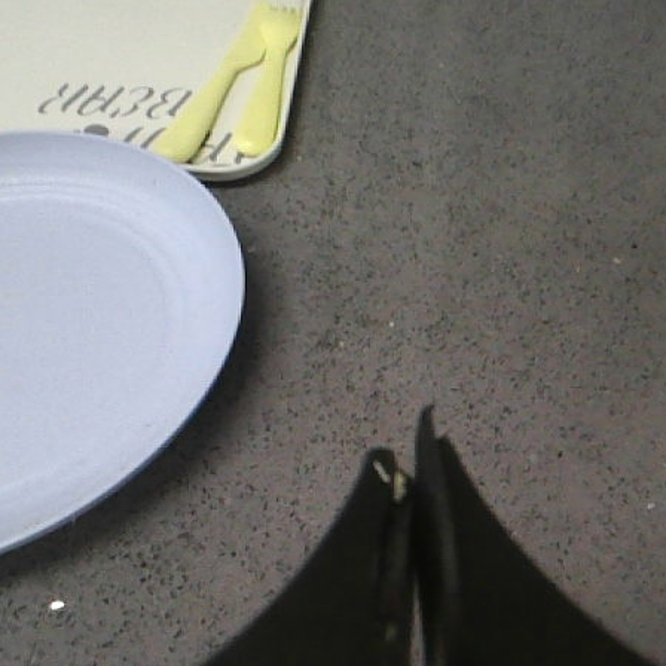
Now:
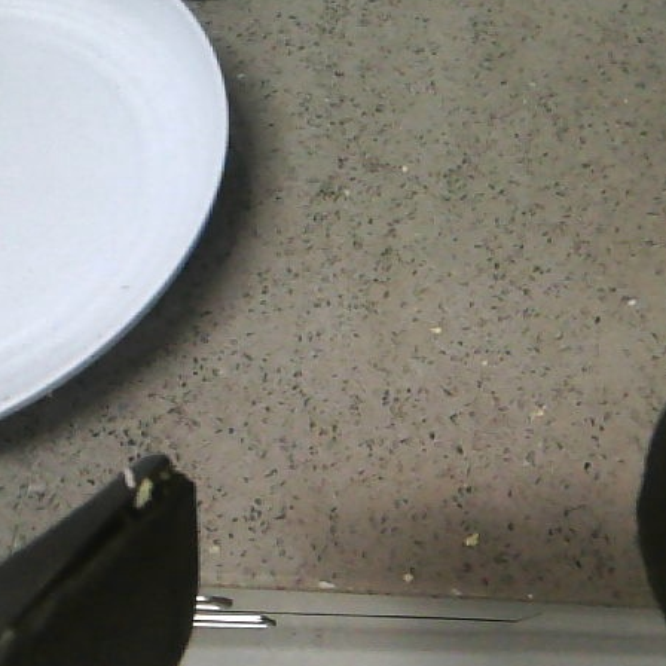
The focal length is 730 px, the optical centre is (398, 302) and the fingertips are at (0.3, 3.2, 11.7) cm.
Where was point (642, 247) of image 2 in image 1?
[597, 392]
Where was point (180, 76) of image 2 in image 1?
[204, 249]
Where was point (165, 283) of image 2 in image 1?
[185, 420]
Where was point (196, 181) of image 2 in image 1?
[213, 334]
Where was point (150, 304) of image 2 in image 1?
[171, 439]
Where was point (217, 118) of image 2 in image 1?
[234, 282]
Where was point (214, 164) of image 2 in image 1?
[230, 320]
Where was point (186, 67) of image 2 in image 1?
[209, 242]
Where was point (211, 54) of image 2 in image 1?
[231, 231]
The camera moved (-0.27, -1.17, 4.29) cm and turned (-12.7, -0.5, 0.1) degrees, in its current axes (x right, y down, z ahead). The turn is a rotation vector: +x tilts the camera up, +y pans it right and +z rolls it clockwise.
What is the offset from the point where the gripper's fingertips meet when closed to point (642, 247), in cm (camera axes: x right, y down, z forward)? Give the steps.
In image 1: (597, 392)
Lens distortion: small
Without the rotation = (597, 392) rotated by (12.7, 0.5, -0.1) degrees = (603, 229)
Disparity in x = 603 - 642 = -39 px
Pixels from centre = 603 - 398 = 205 px
Depth = (focal length · move right - pixels from centre · move ahead) / disparity = (730 · (-0.27) - 205 · 4.29) / (-39) = (-197.1 - 879.45) / (-39) = -1076.55 / (-39) = 27.6 cm
Right of the camera = (x - centre x) · depth / focal length = (642 - 398) · 27.6 / 730 = 9.2 cm
Down from the camera = (y - centre y) · depth / focal length = (247 - 302) · 27.6 / 730 = -2.1 cm
From the fingertips = (right, down, depth) - fingertips = (9.2, -2.1, 27.6) - (0.3, 3.2, 11.7) = (8.9, -5.3, 15.9) cm
Between the fingers? no
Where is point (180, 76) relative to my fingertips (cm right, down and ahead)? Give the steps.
In image 1: (204, 249)
Lens distortion: small
Without the rotation = (204, 249) rotated by (12.7, 0.5, -0.1) degrees = (203, 82)
Disparity in x = 203 - 180 = 23 px
Pixels from centre = 203 - 398 = -195 px
Depth = (focal length · move right - pixels from centre · move ahead) / disparity = (730 · (-0.27) - (-195) · 4.29) / 23 = (-197.1 - (-836.55)) / 23 = 639.45 / 23 = 27.8 cm
Right of the camera = (x - centre x) · depth / focal length = (180 - 398) · 27.8 / 730 = -8.3 cm
Down from the camera = (y - centre y) · depth / focal length = (76 - 302) · 27.8 / 730 = -8.6 cm
From the fingertips = (right, down, depth) - fingertips = (-8.3, -8.6, 27.8) - (0.3, 3.2, 11.7) = (-8.6, -11.8, 16.1) cm
Between the fingers? no
